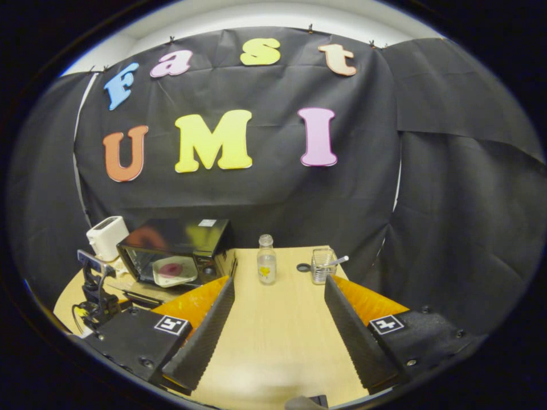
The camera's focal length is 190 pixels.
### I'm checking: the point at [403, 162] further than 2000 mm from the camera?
no

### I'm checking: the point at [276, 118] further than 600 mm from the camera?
yes

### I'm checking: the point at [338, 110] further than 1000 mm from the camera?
no

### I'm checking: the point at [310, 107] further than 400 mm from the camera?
yes

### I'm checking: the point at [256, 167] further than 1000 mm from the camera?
no

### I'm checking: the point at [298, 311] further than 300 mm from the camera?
yes

